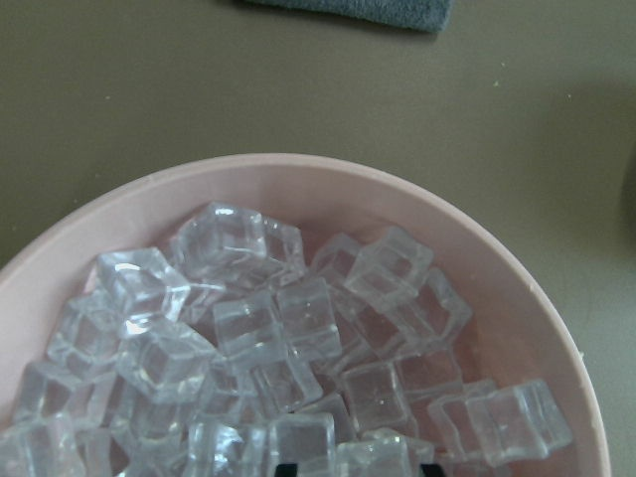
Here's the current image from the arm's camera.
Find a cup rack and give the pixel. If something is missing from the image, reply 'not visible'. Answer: not visible
Would you say the surface at 125,434 sits under 40 cm away from the camera? (Y/N) Answer: Y
Point to any ice. If something is missing from the image, reply 'not visible'. Answer: 257,328
For this image, determine the depth of the surface at 99,321. Answer: ~15.4 cm
